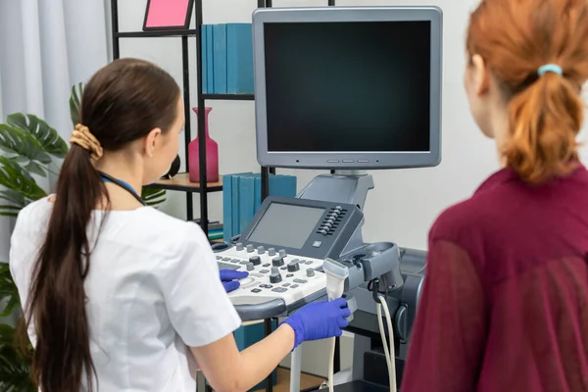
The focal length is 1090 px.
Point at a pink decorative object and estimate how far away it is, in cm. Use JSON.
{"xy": [209, 155], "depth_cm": 331.1}
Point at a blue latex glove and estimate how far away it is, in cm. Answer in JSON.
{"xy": [318, 320], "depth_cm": 225.0}
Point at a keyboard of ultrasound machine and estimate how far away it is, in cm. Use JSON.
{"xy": [272, 275], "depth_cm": 229.9}
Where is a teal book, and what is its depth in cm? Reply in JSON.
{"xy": [220, 58], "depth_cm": 308.0}
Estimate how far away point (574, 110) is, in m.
1.65
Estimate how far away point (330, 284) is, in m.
2.28
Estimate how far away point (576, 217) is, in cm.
166.9
